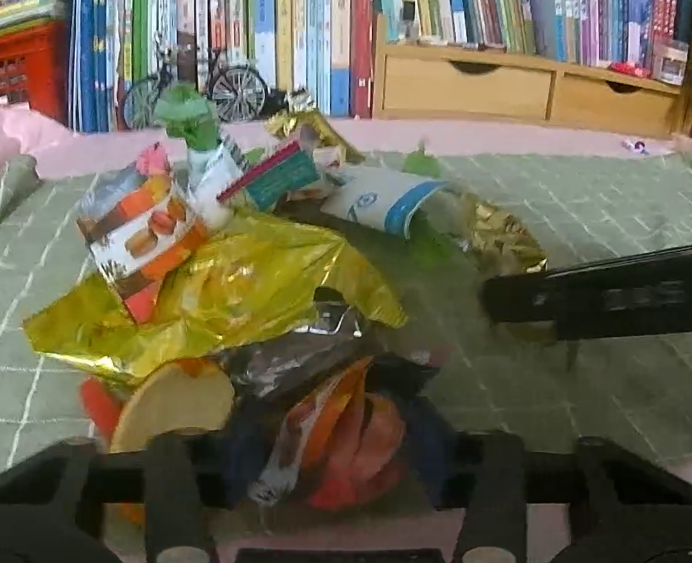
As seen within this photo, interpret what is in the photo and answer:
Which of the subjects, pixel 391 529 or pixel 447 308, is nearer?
pixel 391 529

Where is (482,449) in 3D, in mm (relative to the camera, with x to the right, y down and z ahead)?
(25, 31, 91)

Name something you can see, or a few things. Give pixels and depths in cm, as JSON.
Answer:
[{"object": "yellow foil bag", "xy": [217, 296], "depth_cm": 20.0}, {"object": "round pale wafer", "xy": [175, 408], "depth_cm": 13.8}, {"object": "crumpled orange snack wrapper", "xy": [343, 436], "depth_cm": 14.1}, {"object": "green checked cloth", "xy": [623, 401], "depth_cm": 19.5}, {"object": "toy bicycle", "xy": [239, 92], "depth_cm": 56.7}]

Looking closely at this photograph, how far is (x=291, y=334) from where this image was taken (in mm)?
156

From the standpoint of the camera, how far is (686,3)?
1.939 ft

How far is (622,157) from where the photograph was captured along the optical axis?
535 mm

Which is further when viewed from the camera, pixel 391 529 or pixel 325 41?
pixel 325 41

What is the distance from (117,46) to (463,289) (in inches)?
18.55

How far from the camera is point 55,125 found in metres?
0.487

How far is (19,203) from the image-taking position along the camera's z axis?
1.106 ft

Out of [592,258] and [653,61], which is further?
[653,61]

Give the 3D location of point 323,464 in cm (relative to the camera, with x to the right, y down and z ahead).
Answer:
(-0.6, 5.1, 13.9)

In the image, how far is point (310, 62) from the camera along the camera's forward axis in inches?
23.27

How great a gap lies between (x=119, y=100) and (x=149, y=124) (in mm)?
46

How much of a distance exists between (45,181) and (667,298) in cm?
43.3

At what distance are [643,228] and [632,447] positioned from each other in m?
0.231

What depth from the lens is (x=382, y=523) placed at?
5.82 inches

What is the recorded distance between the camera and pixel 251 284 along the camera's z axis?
18.7cm
